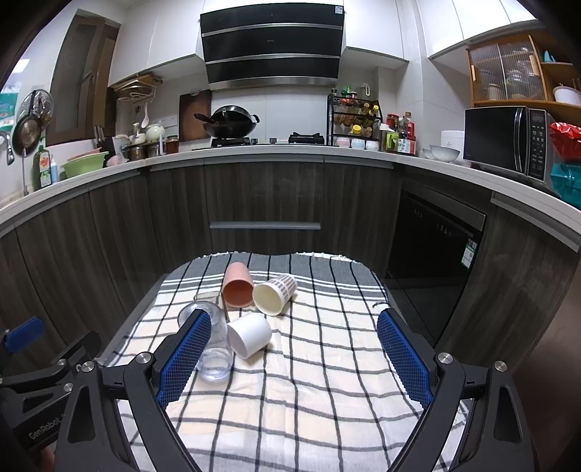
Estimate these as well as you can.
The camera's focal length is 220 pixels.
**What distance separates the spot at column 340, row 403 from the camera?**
275 millimetres.

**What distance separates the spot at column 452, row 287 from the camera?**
609 millimetres.

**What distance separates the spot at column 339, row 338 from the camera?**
401 millimetres.

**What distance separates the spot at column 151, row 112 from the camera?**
1273 millimetres.

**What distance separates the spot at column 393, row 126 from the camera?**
1170 millimetres.

